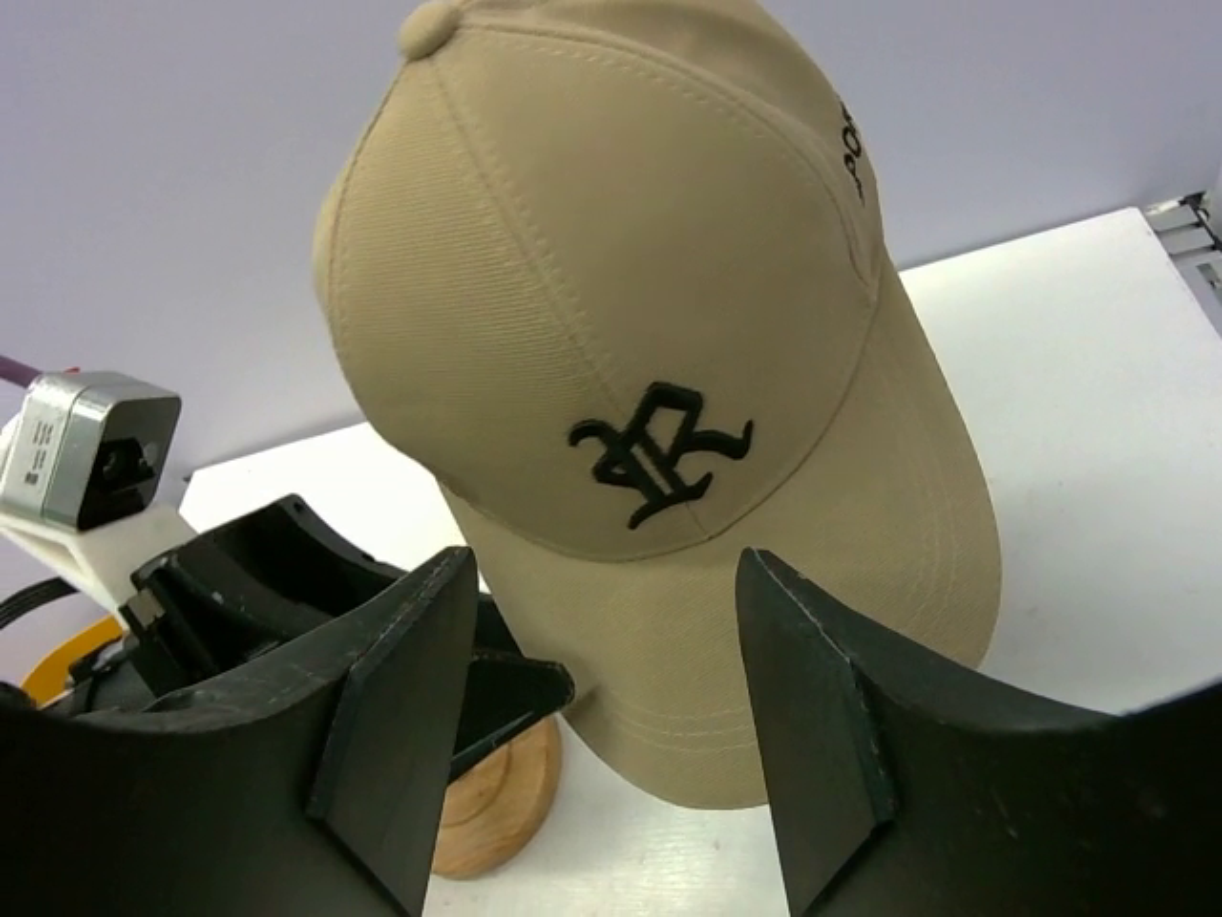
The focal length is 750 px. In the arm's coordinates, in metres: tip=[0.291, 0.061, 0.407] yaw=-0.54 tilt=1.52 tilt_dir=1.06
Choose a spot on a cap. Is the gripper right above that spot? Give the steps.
Cap: pixel (650, 363)
Going straight down, the gripper lands at: (732, 695)
Gap right in the image: about 0.010 m, after correcting for the viewing angle (in raw pixels, the point is left of the landing spot)
Gap up in the image: about 0.055 m
Image right, in the arm's axes = (cos(yaw), sin(yaw)) = (cos(-0.54), sin(-0.54)) = (0.858, -0.514)
Image up, in the arm's axes = (-sin(yaw), cos(yaw)) = (0.514, 0.858)
Move = gap right * image right + gap up * image up = 0.010 * (0.858, -0.514) + 0.055 * (0.514, 0.858) = (0.037, 0.042) m
Goal = tip + move = (0.291, 0.061) + (0.037, 0.042) = (0.328, 0.103) m
Length of the move = sqrt(0.037^2 + 0.042^2) = 0.056 m
Lined up (within 0.02 m)? 0.056 >= 0.02, so no
